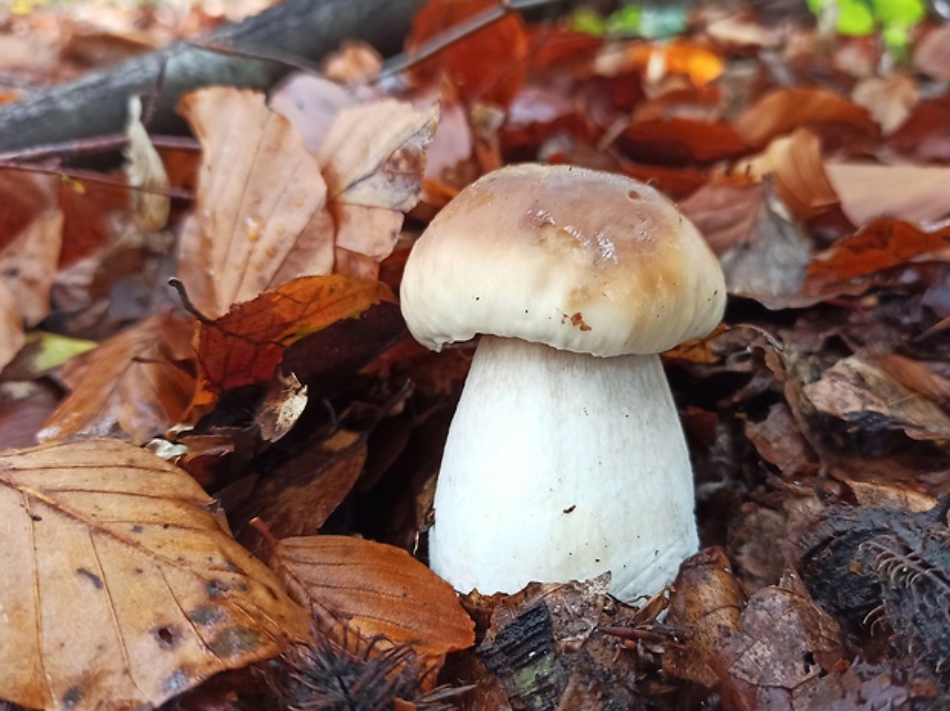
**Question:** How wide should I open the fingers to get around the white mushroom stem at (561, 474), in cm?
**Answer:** 5.6cm wide.

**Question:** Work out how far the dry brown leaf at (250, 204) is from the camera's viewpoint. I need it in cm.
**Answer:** The camera is 30.9cm from the dry brown leaf at (250, 204).

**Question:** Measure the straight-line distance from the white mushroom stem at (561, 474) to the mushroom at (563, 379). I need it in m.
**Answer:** Approximately 0.021m.

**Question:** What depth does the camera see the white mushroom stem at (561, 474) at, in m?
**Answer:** Roughly 0.257m from the viewpoint.

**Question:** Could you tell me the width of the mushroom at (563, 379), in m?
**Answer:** The mushroom at (563, 379): about 0.064m.

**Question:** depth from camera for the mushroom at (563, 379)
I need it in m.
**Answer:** Depth: 0.261m.

